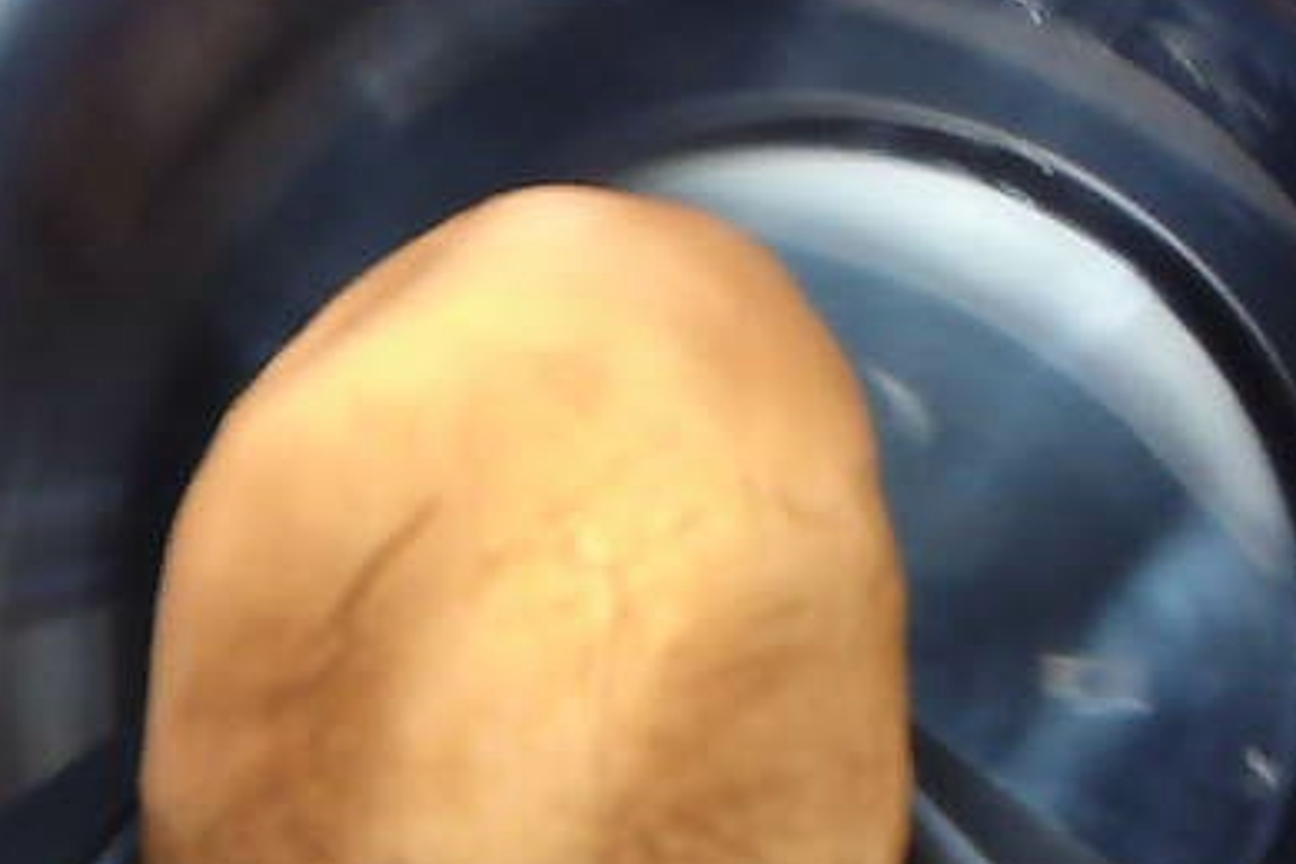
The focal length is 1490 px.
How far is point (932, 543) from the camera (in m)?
0.21
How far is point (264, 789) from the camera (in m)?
0.09
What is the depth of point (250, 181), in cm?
17.5
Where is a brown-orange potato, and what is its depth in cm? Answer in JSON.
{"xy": [523, 736], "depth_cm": 8.4}
